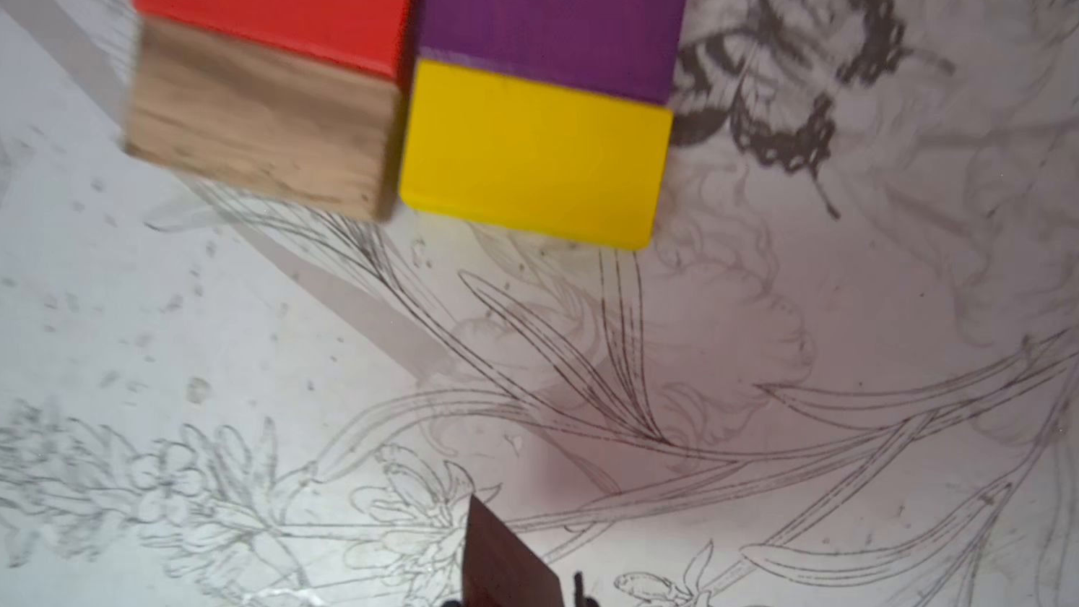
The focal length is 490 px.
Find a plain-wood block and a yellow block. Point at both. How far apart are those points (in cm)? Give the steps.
Plain-wood block: pixel (262, 118), depth: about 11.2 cm
Yellow block: pixel (522, 154), depth: about 11.4 cm
Gap across the image: about 6.0 cm
Depth gap = 11.4 - 11.2 = 0.2 cm
Straight-line distance = sqrt(gap across the image^2 + depth gap^2) = sqrt(6.0^2 + 0.2^2) = 6.0 cm
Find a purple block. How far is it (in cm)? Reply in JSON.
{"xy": [546, 9], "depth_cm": 11.1}
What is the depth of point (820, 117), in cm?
13.0
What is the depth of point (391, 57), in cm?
11.1
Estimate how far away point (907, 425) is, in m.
0.140
